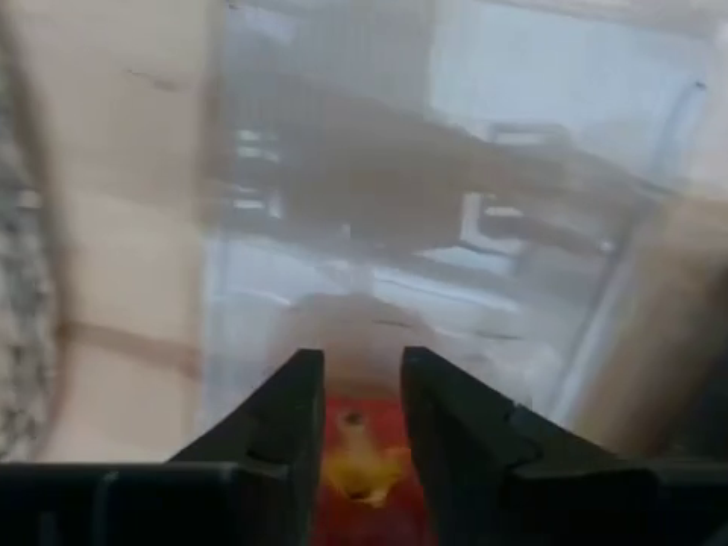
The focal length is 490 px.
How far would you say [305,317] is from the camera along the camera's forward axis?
148 mm

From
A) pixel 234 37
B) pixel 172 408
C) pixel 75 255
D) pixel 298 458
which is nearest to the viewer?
pixel 298 458

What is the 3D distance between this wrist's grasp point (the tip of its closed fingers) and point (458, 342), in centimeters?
4.9

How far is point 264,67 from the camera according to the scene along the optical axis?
0.121m

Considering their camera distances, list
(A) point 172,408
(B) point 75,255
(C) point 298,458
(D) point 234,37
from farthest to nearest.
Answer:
(A) point 172,408, (B) point 75,255, (D) point 234,37, (C) point 298,458

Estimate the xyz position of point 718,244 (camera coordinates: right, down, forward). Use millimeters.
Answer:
(94, -7, 139)

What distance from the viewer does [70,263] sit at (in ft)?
0.461

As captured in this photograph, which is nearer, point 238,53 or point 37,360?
point 238,53

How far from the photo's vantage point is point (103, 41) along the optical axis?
0.119 m

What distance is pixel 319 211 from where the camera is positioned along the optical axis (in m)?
0.135

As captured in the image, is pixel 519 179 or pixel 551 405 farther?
pixel 551 405

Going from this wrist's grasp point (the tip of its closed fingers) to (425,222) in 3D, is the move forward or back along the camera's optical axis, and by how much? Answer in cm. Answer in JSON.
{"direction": "forward", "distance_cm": 2.7}

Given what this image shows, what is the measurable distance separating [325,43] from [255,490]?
10.7 cm

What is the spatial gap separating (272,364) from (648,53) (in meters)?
0.129

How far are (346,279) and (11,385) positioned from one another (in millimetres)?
118

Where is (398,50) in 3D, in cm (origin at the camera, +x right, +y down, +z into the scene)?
(0.8, -5.3, 11.9)

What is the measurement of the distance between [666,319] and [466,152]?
0.077 meters

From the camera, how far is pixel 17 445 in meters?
0.164

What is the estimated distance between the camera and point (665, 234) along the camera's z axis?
5.41 inches

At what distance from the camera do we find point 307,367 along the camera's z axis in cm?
9.0

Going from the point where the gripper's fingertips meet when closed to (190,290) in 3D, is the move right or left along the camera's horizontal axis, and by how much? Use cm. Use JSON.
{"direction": "left", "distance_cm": 5.4}

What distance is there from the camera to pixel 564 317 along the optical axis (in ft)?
0.483

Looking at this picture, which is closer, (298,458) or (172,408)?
(298,458)

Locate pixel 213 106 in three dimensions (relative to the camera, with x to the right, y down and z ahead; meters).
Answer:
(-0.039, -0.043, 0.125)

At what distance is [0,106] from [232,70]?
2.42 inches

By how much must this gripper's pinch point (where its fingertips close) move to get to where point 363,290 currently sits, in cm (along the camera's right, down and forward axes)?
(-0.2, -1.4, 3.5)

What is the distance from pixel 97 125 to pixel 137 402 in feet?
0.300
